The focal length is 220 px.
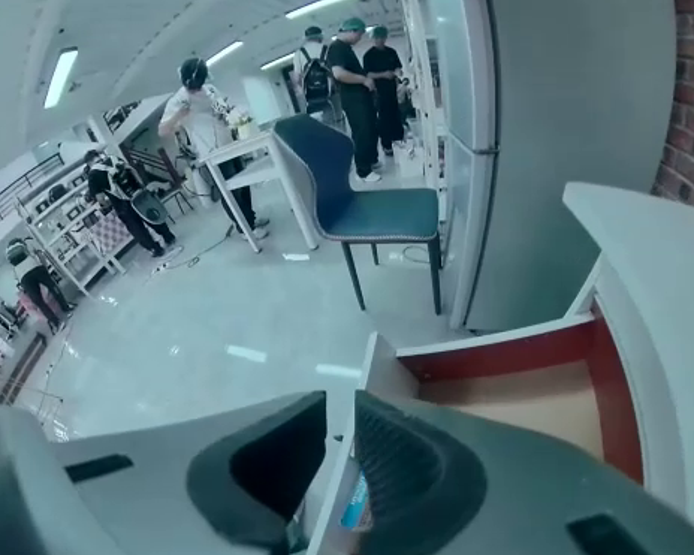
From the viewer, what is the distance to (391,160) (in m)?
2.58

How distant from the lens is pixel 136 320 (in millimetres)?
1426

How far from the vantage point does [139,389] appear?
3.109 feet

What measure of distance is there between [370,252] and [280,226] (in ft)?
3.14

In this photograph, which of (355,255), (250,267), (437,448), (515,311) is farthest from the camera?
(250,267)

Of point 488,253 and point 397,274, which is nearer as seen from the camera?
point 488,253

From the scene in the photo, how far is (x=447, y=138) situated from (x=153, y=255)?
3260mm

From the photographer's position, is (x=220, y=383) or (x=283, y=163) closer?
(x=220, y=383)

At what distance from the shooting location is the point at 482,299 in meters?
0.69

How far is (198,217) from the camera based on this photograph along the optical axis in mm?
2892

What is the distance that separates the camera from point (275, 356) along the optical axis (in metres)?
0.97

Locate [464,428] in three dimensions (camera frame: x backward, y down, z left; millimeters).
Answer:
(-70, 56, -45)

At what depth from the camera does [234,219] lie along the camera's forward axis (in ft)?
5.54

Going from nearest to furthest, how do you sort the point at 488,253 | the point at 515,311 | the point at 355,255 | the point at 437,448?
the point at 437,448
the point at 488,253
the point at 515,311
the point at 355,255

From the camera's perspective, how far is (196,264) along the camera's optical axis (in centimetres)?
182.3

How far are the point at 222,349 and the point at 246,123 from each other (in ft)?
4.11

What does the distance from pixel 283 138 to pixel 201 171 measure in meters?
1.29

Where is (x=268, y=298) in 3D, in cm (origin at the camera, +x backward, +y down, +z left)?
(-126.2, 12.1, 45.6)

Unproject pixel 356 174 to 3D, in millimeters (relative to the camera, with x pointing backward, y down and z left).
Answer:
(-2428, -1167, -113)

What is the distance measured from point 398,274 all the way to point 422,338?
0.40 meters

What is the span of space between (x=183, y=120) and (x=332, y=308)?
162.7 cm

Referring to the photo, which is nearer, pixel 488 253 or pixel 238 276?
pixel 488 253

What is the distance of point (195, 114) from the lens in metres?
1.18
